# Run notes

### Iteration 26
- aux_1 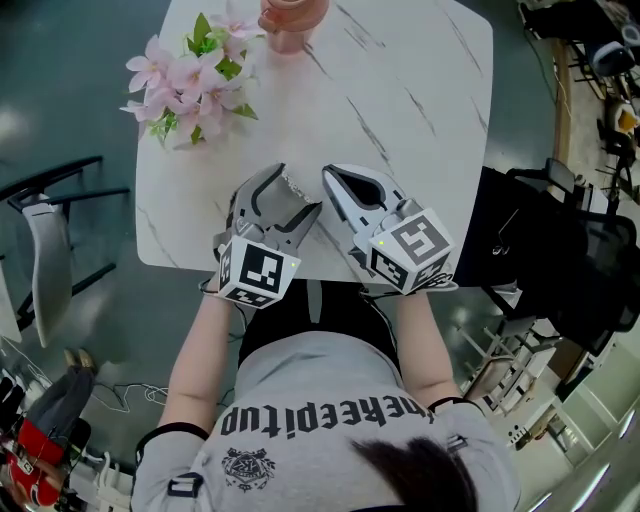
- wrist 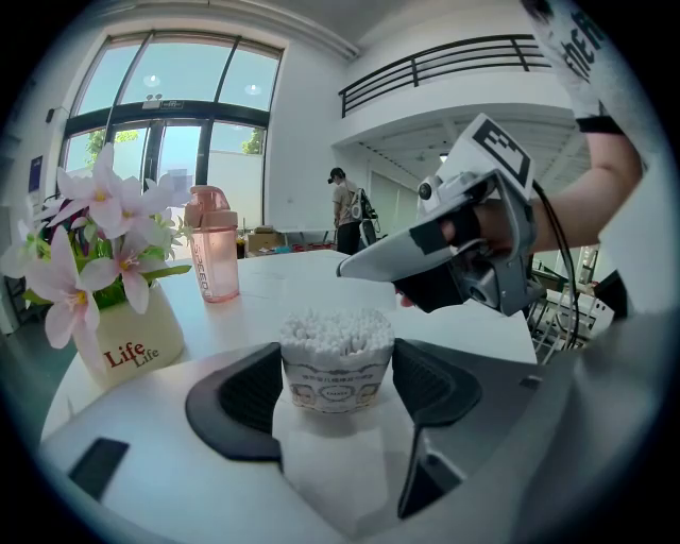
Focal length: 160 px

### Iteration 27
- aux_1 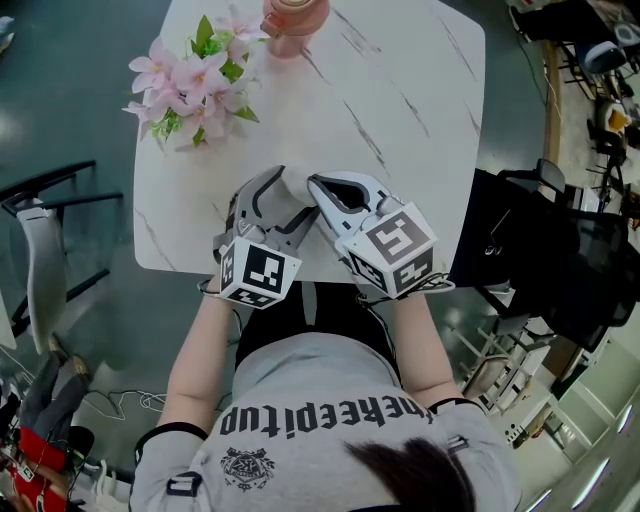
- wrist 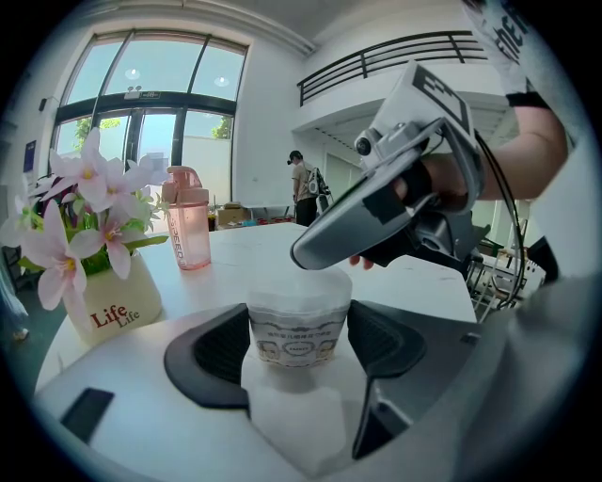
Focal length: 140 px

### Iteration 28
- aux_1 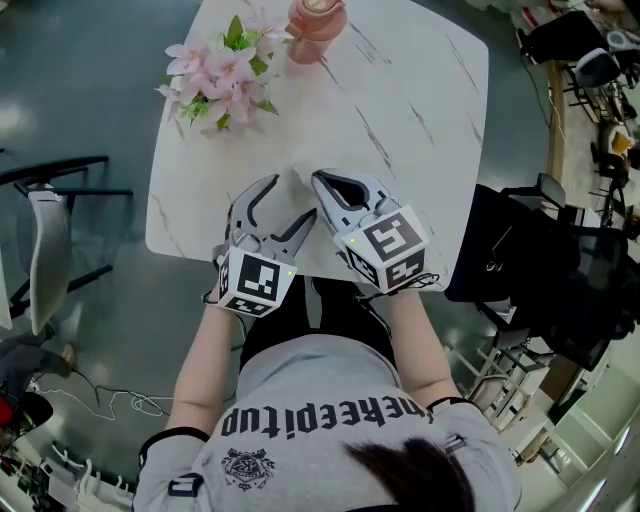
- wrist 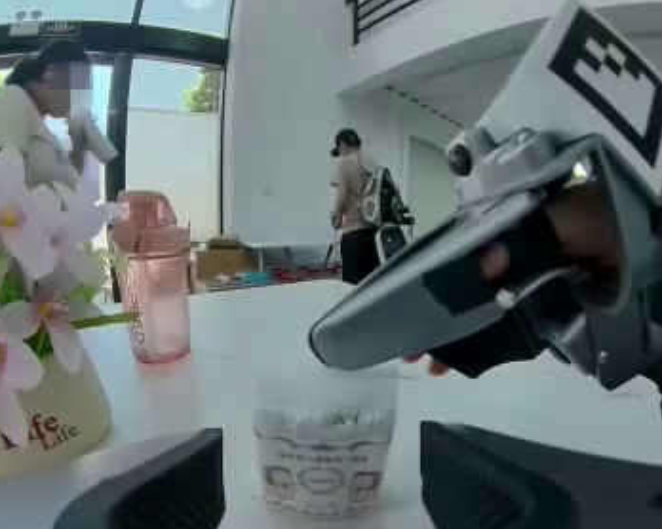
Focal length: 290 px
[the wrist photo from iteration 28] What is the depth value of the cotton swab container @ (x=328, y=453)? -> roughly 0.1 m
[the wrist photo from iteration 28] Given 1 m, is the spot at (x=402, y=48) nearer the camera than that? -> no
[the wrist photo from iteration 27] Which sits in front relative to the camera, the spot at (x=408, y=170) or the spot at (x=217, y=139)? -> the spot at (x=408, y=170)
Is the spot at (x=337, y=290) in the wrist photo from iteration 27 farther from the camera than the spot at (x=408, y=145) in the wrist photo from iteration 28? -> no
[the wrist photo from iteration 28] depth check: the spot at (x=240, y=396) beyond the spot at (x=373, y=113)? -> no
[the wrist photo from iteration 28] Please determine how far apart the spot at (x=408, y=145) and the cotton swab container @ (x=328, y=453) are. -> roughly 4.1 m
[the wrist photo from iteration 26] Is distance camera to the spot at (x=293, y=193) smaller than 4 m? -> yes
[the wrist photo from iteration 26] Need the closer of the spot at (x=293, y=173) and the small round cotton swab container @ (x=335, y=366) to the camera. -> the small round cotton swab container @ (x=335, y=366)
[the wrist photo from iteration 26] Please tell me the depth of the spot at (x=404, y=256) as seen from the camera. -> roughly 0.1 m
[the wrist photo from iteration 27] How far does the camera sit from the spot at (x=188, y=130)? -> roughly 1.7 m
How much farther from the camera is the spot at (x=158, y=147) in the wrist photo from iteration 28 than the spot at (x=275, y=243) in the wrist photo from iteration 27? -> 1.9 m
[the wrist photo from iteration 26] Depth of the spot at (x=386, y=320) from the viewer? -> roughly 0.1 m
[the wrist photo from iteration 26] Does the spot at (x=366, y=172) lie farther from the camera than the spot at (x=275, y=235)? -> yes
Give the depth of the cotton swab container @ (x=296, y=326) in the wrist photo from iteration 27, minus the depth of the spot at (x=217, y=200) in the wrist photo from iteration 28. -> -2.6 m
